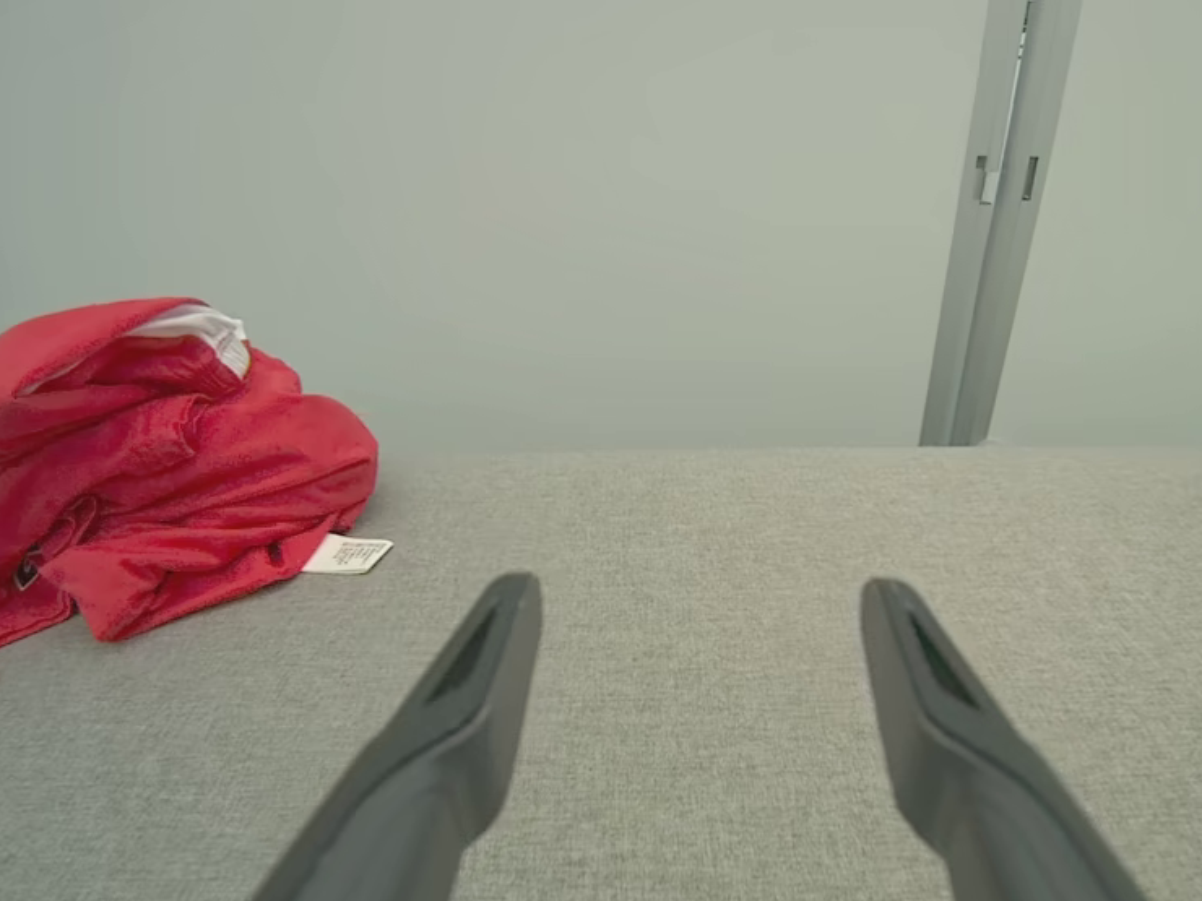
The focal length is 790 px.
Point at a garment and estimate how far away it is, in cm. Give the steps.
Position in the image: (122, 476)
Opposite edges: (96, 306), (154, 626)
Size in the image = sqrt((154 - 96)^2 + (626 - 306)^2) = 325 px
Physical size ≈ 12.5 cm
Depth = focal length * physical size / size in the image = 790 * 12.5 / 325 = 30.4 cm
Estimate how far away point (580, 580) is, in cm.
33.7
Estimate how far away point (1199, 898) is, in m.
0.21
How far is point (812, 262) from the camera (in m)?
0.70
